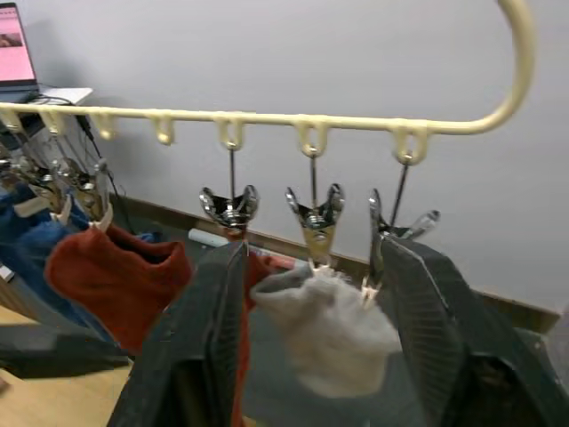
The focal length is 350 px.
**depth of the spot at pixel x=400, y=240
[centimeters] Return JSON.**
{"estimate_cm": 9.5}

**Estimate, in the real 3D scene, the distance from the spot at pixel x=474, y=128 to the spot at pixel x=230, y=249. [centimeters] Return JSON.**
{"estimate_cm": 14.4}

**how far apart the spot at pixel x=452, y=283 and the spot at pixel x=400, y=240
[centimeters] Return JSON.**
{"estimate_cm": 2.5}

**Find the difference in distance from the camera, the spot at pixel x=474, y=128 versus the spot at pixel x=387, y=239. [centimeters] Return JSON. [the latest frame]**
{"estimate_cm": 7.2}

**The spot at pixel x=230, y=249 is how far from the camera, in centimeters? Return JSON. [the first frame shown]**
{"estimate_cm": 9.2}

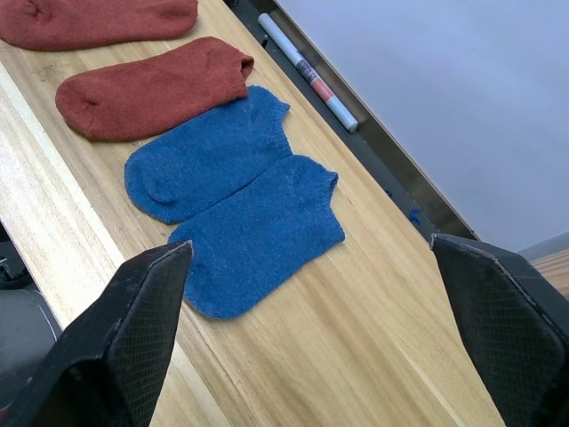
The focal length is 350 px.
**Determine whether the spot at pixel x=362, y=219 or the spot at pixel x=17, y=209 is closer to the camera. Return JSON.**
{"estimate": "spot at pixel x=17, y=209"}

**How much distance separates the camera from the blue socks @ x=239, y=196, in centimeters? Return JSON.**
{"estimate_cm": 31.4}

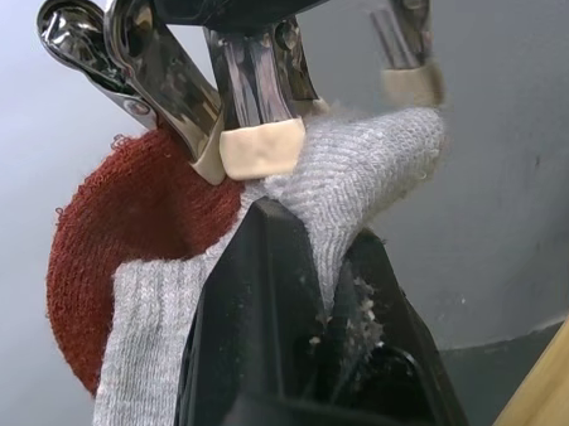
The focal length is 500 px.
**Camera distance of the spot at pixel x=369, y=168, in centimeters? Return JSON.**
{"estimate_cm": 8.3}

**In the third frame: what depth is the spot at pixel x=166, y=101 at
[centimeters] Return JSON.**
{"estimate_cm": 9.7}

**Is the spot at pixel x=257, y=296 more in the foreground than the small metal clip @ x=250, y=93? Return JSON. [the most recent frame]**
{"estimate": true}

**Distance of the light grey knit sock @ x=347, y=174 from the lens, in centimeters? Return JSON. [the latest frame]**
{"estimate_cm": 8.2}

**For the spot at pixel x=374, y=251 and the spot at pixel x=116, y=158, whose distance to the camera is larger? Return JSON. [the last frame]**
{"estimate": "spot at pixel x=116, y=158"}

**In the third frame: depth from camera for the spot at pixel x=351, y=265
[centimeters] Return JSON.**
{"estimate_cm": 7.6}

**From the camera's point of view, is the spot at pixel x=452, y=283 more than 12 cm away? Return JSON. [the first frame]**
{"estimate": false}

